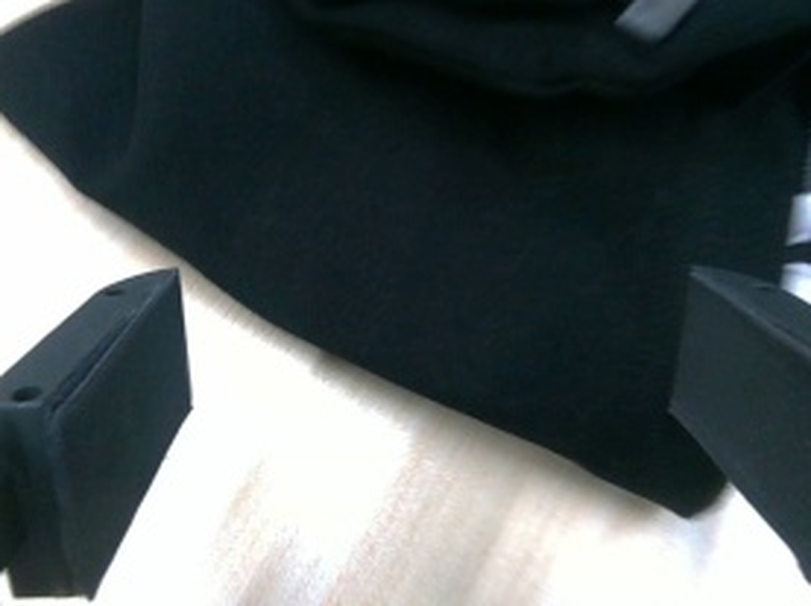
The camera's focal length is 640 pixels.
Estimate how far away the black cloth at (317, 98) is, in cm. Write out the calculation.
True size ≈ 22.2 cm
Opposite edges: (40, 13), (781, 242)
Size in the image = √((781 − 40)² + (242 − 13)²) = 776 px
Distance from the camera = focal length × true size ÷ size in the image = 640 × 22.2 ÷ 776 = 18.3 cm
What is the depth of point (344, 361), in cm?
14.9
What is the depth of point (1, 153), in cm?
17.9
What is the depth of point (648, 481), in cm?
13.1
